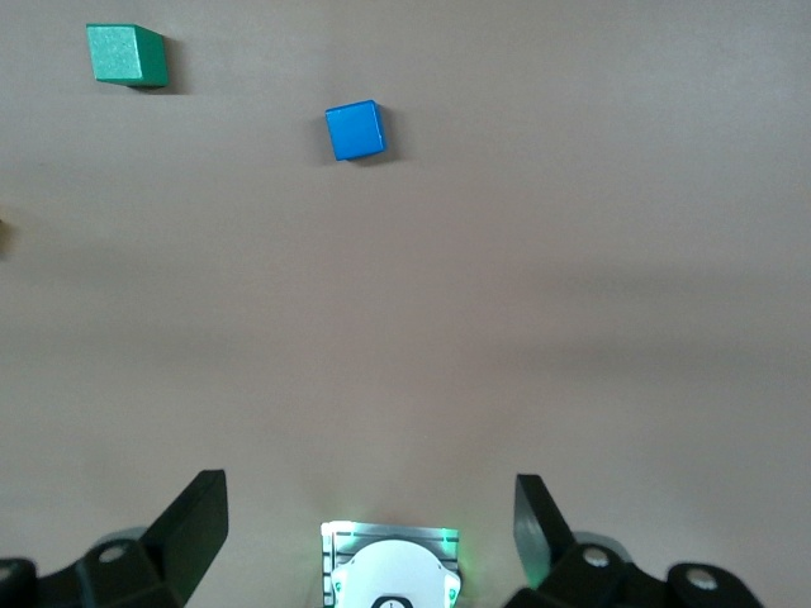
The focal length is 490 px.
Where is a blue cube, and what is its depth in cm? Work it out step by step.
Pixel: (356, 123)
Endpoints: (350, 103), (363, 156)
Size in the image = √((363 - 350)² + (156 - 103)²) = 55 px
True size ≈ 5.1 cm
Distance = focal length × true size / size in the image = 490 × 5.1 / 55 = 45.4 cm
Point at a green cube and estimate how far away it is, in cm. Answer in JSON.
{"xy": [128, 56], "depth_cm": 46.6}
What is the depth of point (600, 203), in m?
0.54
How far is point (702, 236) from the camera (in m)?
0.55
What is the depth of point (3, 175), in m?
0.56
